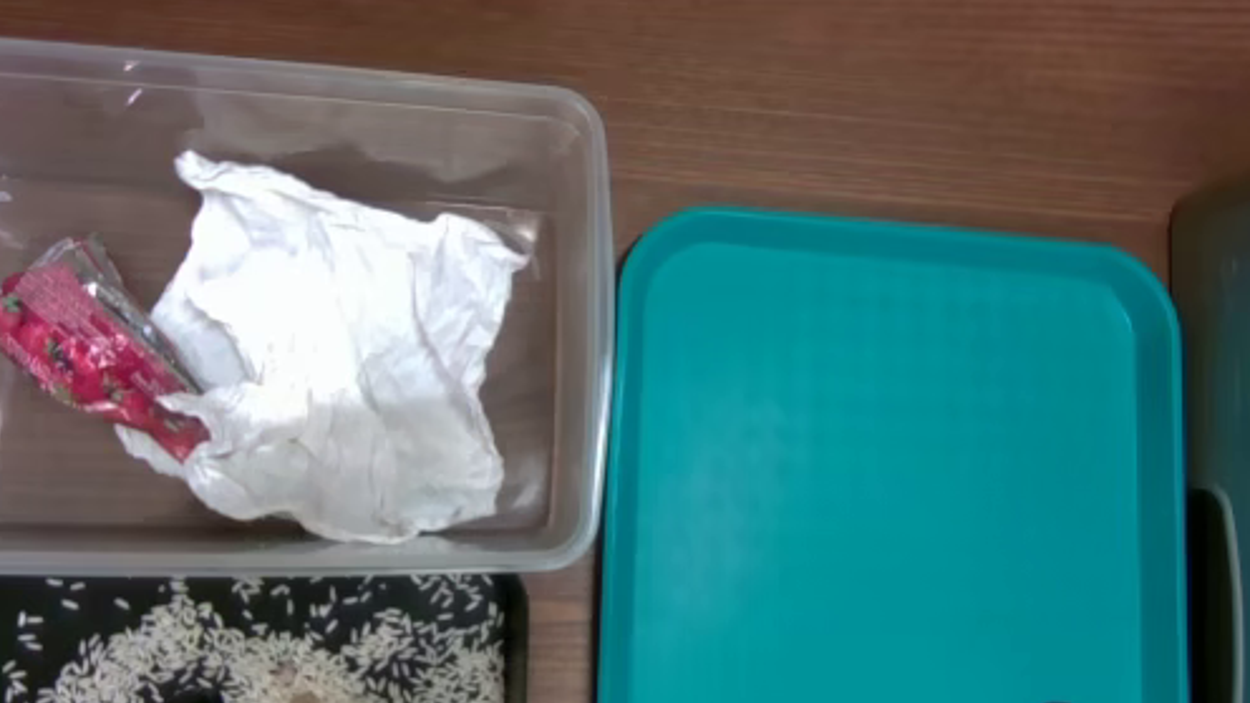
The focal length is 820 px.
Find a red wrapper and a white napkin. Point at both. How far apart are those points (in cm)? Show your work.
Red wrapper: pixel (59, 316), depth ≈ 34.2 cm
White napkin: pixel (328, 313), depth ≈ 37.1 cm
Offset across the image ≈ 10.4 cm
Depth offset = 37.1 - 34.2 = 2.9 cm
Total distance = √(offset across the image² + depth offset²) = √(10.4² + 2.9²) = 10.8 cm
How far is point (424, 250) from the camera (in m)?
0.388
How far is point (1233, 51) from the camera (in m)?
0.486
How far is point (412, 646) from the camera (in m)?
0.378
